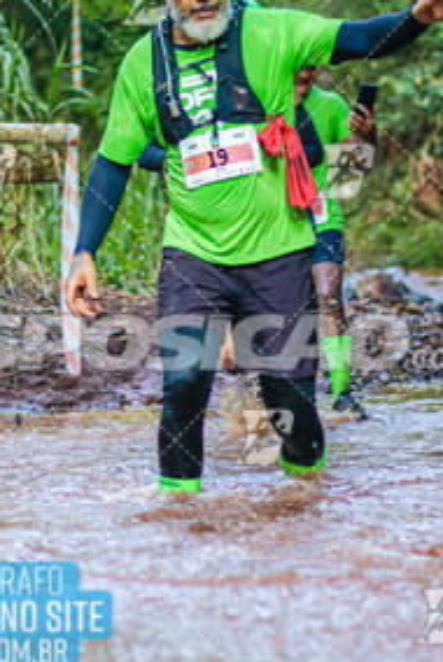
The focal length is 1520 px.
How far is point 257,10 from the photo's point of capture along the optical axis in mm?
4715

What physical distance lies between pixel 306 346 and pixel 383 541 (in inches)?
32.8

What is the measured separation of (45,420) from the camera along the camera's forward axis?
6538mm

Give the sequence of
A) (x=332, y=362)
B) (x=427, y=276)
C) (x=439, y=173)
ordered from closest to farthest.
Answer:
(x=332, y=362) → (x=427, y=276) → (x=439, y=173)

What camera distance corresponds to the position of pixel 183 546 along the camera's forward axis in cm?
412

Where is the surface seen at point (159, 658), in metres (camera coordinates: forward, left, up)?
(3.22, 0.13, -0.68)

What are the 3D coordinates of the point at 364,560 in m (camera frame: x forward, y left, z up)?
(3.92, -0.36, -0.58)

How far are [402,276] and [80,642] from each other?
41.9ft

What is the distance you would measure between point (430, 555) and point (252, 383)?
3.10 metres

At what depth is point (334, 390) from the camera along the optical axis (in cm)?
686

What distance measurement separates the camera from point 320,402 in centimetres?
733

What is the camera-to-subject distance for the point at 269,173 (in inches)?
184

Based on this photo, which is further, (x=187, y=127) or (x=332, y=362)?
(x=332, y=362)

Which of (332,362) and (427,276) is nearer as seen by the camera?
(332,362)

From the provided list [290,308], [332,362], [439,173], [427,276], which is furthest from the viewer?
[439,173]

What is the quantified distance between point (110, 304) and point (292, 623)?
18.6 ft

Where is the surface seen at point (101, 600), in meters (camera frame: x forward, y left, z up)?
(3.63, 0.28, -0.63)

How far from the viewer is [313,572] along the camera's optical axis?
3809 millimetres

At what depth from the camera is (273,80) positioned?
183 inches

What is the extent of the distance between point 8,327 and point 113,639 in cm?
429

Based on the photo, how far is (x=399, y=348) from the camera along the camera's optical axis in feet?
31.7

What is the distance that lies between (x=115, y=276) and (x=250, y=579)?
631 cm

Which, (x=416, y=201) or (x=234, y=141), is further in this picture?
(x=416, y=201)
